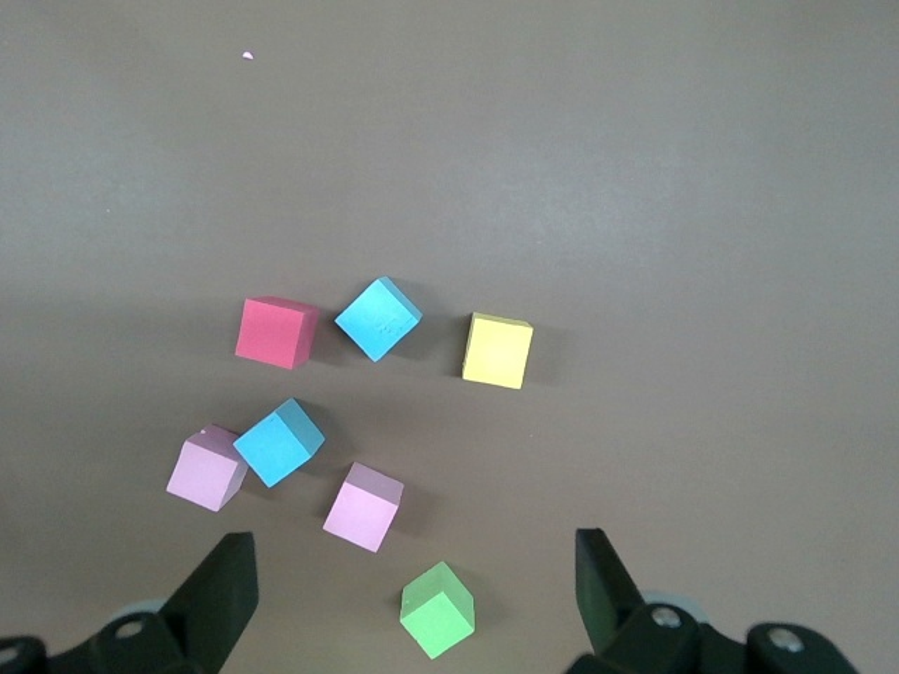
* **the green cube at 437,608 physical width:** 8 centimeters
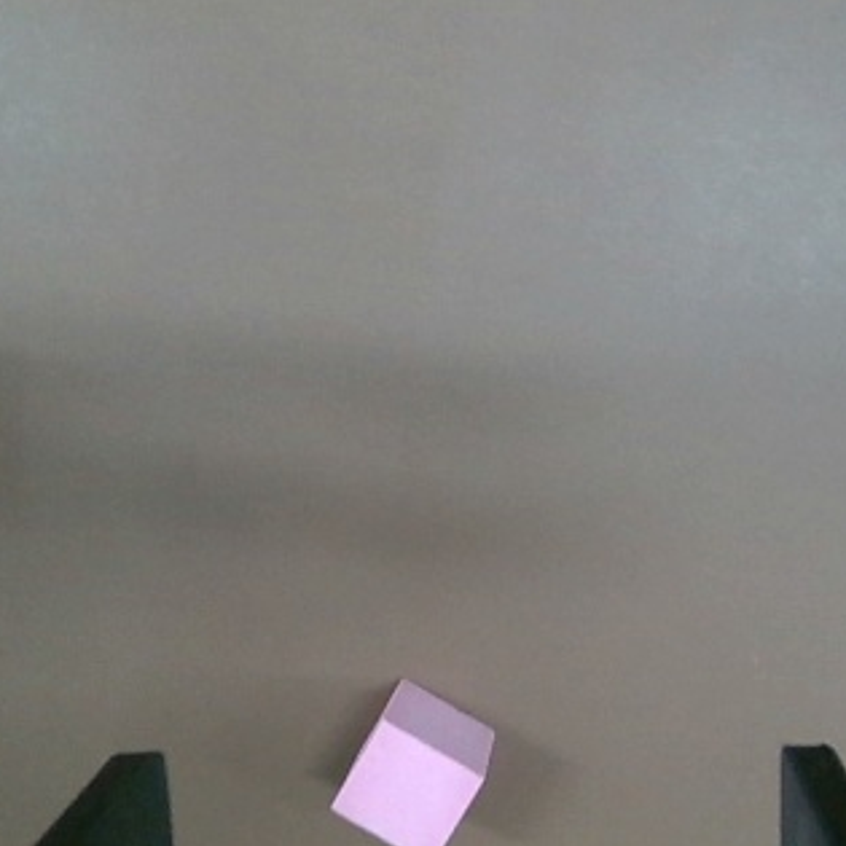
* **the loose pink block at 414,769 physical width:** 7 centimeters
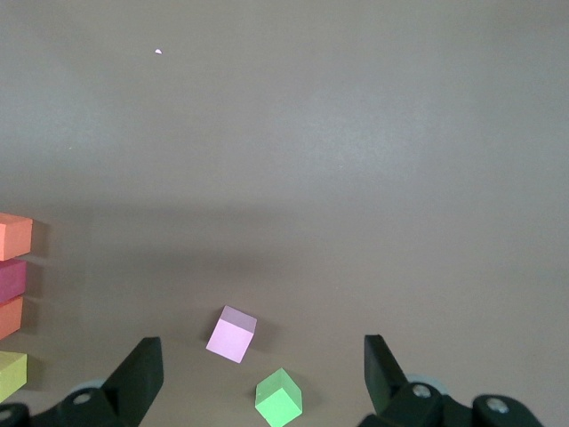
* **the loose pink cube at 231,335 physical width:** 6 centimeters
